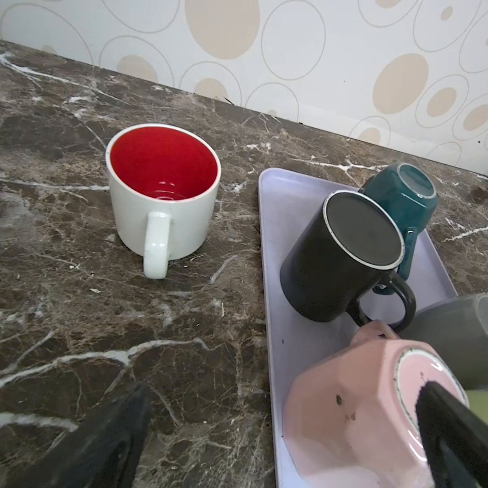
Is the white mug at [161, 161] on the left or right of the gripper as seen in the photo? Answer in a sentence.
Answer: In this image, the white mug at [161, 161] sits on the gripper's left.
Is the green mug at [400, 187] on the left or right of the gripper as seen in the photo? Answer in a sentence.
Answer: In this image, the green mug at [400, 187] sits on the gripper's right.
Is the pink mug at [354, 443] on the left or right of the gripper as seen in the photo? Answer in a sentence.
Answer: In this image, the pink mug at [354, 443] sits on the gripper's right.
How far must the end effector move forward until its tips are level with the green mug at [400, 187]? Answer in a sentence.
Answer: Along the gripper's pointing direction, the green mug at [400, 187] lies ahead of the fingertips by 196 mm.
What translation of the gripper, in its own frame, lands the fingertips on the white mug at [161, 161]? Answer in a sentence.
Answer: The TCP reaches the white mug at [161, 161] after a tool-frame translation of 109 mm to the left, 38 mm up and 202 mm forward.
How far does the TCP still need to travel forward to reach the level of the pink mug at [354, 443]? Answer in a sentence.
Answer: Only counting the approach direction, the pink mug at [354, 443] is forward of the fingertip plane by 23 mm.
